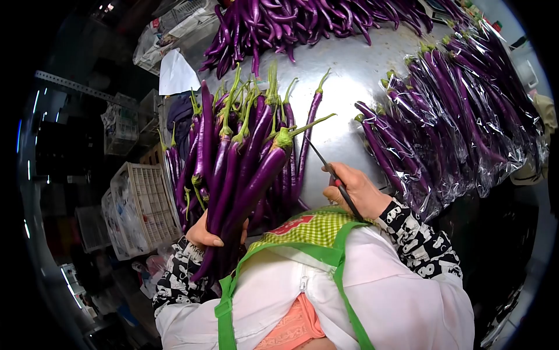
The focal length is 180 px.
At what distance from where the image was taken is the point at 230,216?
0.269 metres

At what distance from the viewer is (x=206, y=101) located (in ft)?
1.132

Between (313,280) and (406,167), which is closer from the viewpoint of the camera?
(313,280)

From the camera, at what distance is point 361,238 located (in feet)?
0.773

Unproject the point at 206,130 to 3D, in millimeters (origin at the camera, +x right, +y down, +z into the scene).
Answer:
(-189, -102, 371)

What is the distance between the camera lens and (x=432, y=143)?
1.156 feet

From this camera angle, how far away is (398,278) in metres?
0.144

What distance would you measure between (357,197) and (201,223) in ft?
0.955

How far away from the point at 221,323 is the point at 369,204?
29.5 centimetres

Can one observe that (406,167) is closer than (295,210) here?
Yes

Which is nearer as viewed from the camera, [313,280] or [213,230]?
[313,280]

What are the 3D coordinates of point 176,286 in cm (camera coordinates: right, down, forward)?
(-24.3, 23.8, 27.0)

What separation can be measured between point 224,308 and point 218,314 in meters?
0.015

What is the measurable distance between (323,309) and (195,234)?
257mm

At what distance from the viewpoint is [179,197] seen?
449 millimetres

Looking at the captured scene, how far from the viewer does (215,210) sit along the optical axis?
29.7 cm

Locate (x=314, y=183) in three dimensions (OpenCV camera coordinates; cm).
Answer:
(7.7, 2.8, 54.6)

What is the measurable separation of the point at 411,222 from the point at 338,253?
20.1 cm

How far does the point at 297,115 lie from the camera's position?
21.96 inches

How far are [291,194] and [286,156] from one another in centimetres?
24.3

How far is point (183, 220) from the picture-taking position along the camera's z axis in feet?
1.971

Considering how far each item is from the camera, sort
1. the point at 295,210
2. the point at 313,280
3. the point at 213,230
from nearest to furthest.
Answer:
the point at 313,280, the point at 213,230, the point at 295,210

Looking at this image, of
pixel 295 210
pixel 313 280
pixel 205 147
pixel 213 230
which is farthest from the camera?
pixel 295 210
